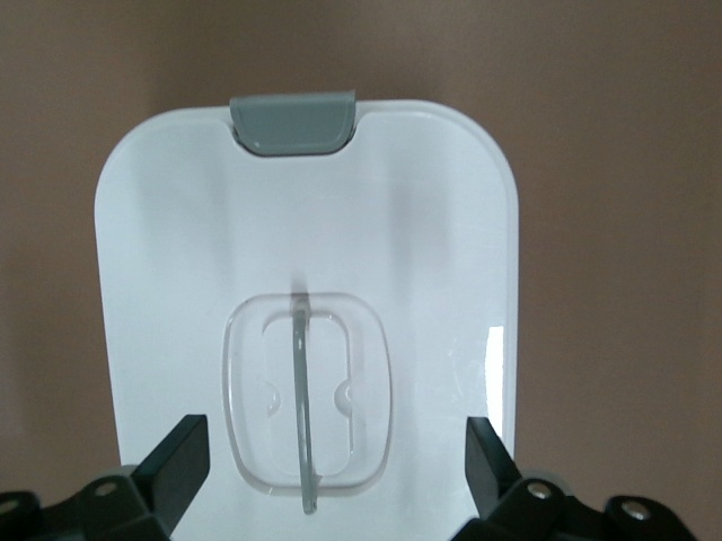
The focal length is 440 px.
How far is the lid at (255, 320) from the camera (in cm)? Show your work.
Physical size ≈ 23.4 cm
Opposite edges: (105, 320), (516, 320)
Apparent size = 516 - 105 = 411 px
Depth = focal length * physical size / apparent size = 440 * 23.4 / 411 = 25.1 cm
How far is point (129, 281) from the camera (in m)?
0.246
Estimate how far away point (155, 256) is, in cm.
24.3
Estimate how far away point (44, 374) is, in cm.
41.8
